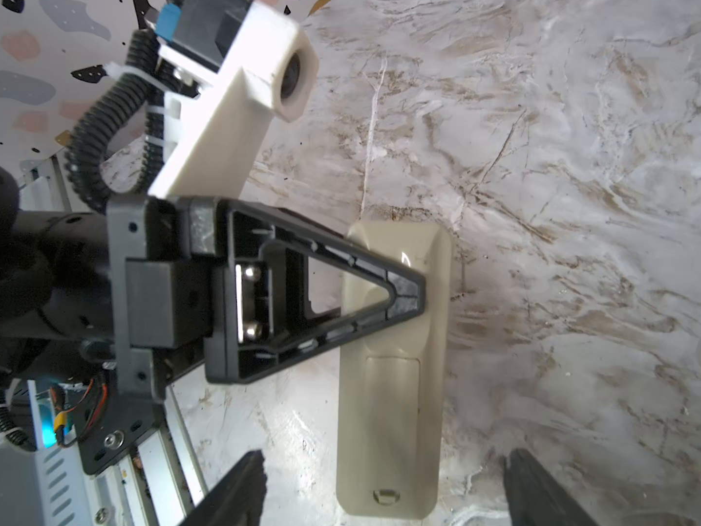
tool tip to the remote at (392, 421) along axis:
4.3 cm
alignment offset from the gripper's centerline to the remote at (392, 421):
right 0.4 cm and down 3.2 cm
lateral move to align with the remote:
right 0.4 cm
